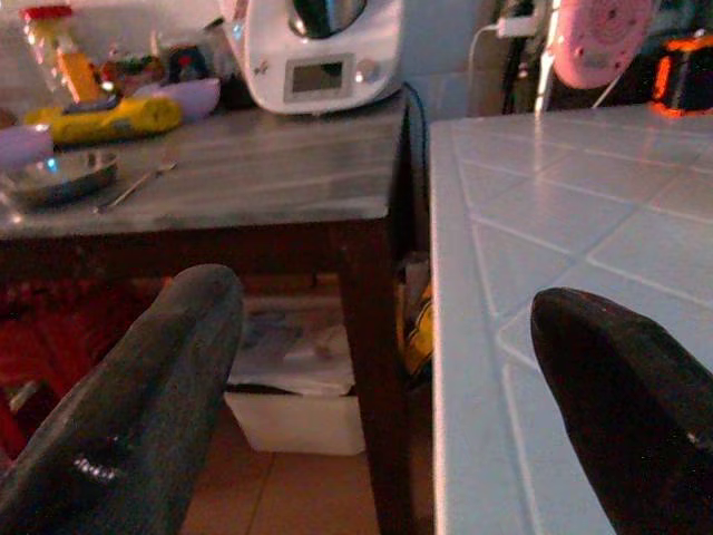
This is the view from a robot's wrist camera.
[request] The surface at (181,330) vs the surface at (653,220), which is nearer the lens?
[reply] Looks like the surface at (181,330).
[request] Camera distance of the surface at (154,472)?
[reply] Its depth is about 6 cm.
[request] Say the depth of the surface at (465,420).
[reply] The depth is 19 cm.
[request] If I'm looking through this camera, how far away is the surface at (113,303)?
[reply] Estimated at 88 cm.
[request] How far into the scene is the surface at (308,39), counting from the camera?
[reply] It's roughly 76 cm from the lens.
[request] How far away does the surface at (549,305) sit from the point where this was shot?
[reply] Roughly 10 cm from the viewpoint.
[request] Measure the straight-line distance from the surface at (549,305) to the surface at (113,303).
[reply] That's roughly 95 cm.
